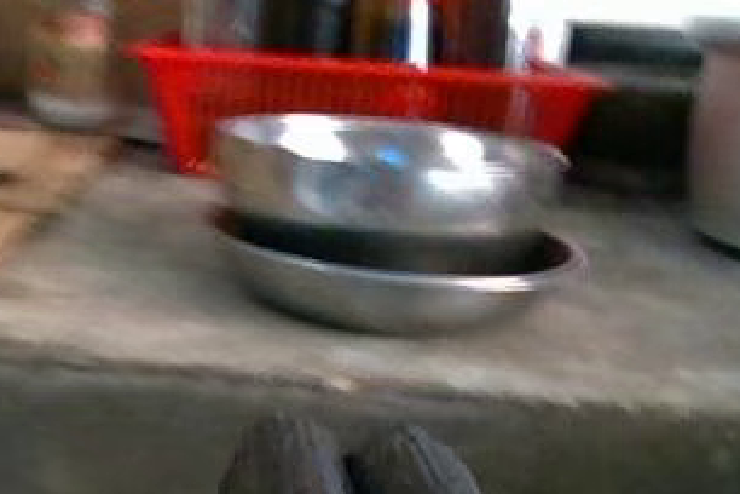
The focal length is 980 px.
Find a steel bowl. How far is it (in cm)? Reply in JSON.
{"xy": [342, 296], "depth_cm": 36.4}
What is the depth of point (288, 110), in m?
0.632
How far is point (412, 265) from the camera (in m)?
0.375
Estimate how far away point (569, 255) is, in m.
0.397
